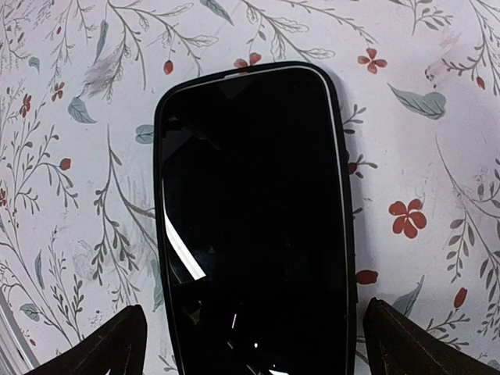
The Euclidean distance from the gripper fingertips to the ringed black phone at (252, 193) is 50 millimetres.
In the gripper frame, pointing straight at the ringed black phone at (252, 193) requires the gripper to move up.
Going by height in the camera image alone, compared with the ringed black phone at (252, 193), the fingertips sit lower.
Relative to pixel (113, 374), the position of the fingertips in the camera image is higher.
